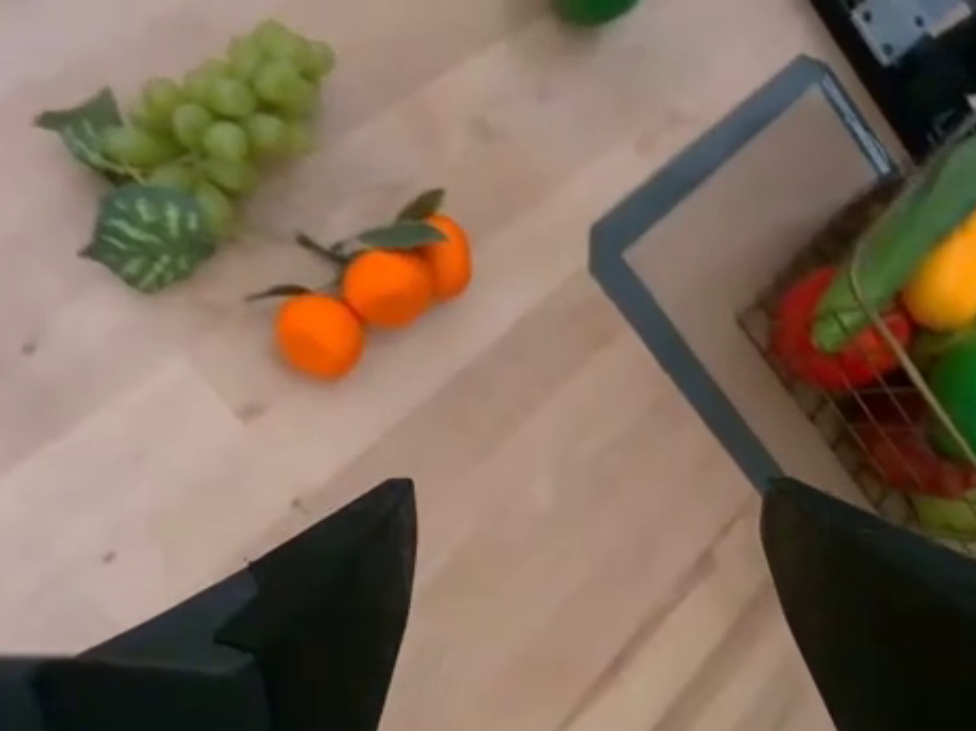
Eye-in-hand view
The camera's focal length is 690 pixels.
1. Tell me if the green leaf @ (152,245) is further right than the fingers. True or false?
False.
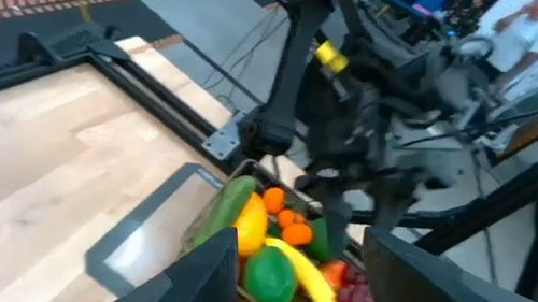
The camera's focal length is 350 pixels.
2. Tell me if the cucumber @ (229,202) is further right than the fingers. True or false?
False.
